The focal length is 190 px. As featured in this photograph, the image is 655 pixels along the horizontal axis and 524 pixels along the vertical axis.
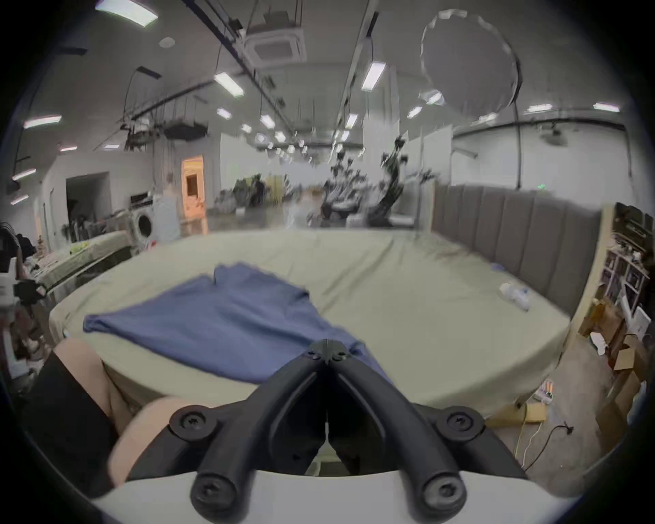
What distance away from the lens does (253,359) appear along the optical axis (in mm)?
296

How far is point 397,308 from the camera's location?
1.507ft

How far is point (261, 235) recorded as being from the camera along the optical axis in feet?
3.962

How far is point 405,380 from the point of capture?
26.6 centimetres

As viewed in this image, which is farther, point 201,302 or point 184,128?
point 184,128

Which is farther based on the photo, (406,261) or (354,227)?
(354,227)

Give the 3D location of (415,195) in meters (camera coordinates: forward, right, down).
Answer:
(3.619, 1.813, -1.394)

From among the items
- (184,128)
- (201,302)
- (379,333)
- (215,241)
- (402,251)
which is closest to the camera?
(379,333)

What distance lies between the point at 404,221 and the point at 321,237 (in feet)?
6.496

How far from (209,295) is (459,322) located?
646 mm

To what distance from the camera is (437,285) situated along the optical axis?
559mm

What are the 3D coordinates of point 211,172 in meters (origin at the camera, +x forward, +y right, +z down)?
(6.234, -4.560, -3.525)

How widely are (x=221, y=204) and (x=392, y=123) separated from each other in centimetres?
688.6

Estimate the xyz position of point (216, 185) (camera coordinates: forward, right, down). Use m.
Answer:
(6.432, -4.330, -3.032)

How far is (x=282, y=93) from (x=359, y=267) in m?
9.183

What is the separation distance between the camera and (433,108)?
586.2 centimetres

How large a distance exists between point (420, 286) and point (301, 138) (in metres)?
8.740

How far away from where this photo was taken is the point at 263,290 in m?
0.487

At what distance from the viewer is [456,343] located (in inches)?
12.81

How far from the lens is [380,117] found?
202.44 inches

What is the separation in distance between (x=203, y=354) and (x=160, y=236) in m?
2.960

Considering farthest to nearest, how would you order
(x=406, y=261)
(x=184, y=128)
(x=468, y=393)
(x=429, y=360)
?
(x=184, y=128)
(x=406, y=261)
(x=429, y=360)
(x=468, y=393)

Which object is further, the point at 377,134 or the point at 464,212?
the point at 377,134
